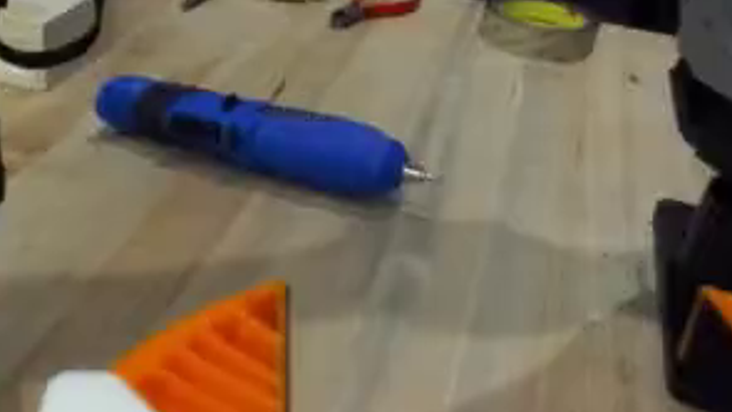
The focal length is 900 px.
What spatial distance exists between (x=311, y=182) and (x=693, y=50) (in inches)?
8.97

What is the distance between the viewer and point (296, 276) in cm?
48.5

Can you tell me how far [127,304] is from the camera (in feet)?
1.451

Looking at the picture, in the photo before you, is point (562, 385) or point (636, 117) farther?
point (636, 117)

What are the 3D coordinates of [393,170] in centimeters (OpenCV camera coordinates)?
(1.5, -2.1, 54.4)

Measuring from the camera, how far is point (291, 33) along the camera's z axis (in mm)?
807

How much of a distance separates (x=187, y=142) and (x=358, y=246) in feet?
0.450

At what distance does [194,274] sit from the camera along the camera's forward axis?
0.472m

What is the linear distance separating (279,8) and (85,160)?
13.95 inches

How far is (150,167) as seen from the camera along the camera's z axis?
56.3cm

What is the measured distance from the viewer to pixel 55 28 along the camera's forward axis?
2.081ft

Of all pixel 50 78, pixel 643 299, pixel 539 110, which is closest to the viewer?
pixel 643 299

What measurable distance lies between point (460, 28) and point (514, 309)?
1.468ft

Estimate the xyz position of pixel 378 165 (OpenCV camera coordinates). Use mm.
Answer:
(7, -24, 540)

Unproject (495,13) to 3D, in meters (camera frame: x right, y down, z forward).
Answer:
(0.117, -0.177, 0.861)

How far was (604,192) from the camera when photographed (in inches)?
24.69

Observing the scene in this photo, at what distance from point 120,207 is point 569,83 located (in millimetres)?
431

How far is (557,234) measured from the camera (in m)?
0.568

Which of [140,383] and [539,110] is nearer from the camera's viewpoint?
[140,383]

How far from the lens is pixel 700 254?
1.602ft

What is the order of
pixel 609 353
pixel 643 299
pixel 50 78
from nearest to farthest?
pixel 609 353 → pixel 643 299 → pixel 50 78

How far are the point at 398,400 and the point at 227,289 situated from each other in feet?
0.366

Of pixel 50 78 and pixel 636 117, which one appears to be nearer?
pixel 50 78
